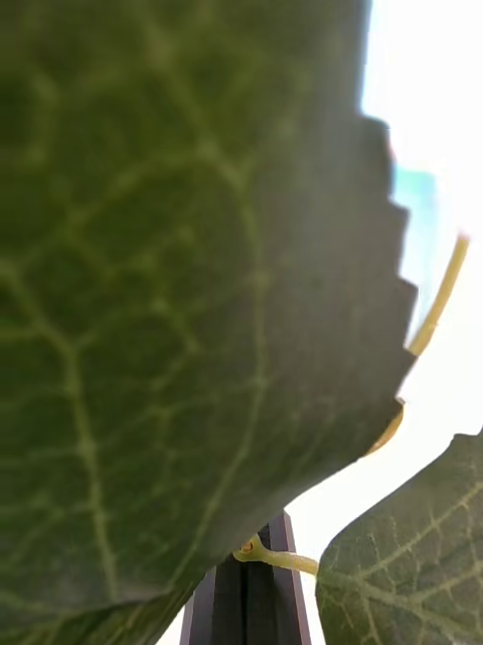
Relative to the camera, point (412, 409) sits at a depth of 45.3 centimeters.
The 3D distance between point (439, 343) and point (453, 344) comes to 1.8 centimeters.
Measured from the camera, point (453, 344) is 47.3 centimeters away.
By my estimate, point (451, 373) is 44.9 centimeters from the camera.
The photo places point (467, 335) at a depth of 46.6 centimeters.
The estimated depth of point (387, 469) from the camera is 42.4 centimeters.
